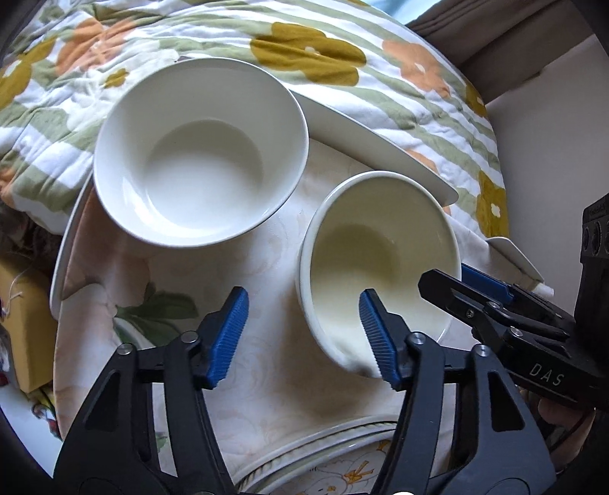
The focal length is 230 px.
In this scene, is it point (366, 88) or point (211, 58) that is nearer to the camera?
point (211, 58)

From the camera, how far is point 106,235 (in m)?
0.11

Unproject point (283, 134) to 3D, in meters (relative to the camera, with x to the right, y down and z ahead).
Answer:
(-0.011, -0.053, 0.120)

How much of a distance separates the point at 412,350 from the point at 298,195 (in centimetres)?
12.1

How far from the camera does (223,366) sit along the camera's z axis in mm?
73

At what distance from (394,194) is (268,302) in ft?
0.33

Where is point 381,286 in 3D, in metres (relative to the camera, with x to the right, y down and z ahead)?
(0.056, 0.038, 0.162)

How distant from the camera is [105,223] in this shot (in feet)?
0.37

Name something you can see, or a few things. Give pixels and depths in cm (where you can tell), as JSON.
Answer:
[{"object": "white bowl", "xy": [200, 152], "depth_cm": 14.3}, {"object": "cream bowl", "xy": [377, 262], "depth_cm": 16.2}, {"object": "patterned plate", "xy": [335, 464]}]

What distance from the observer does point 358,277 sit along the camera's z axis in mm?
160

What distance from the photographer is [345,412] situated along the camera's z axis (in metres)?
0.14

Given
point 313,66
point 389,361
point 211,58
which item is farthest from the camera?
point 313,66

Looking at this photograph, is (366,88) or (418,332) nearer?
(418,332)

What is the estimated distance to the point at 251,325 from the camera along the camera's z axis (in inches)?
5.33

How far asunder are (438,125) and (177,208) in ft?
2.26

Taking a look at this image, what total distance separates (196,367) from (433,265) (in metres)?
0.15

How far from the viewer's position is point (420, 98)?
0.53m

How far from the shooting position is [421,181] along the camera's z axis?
0.18 metres
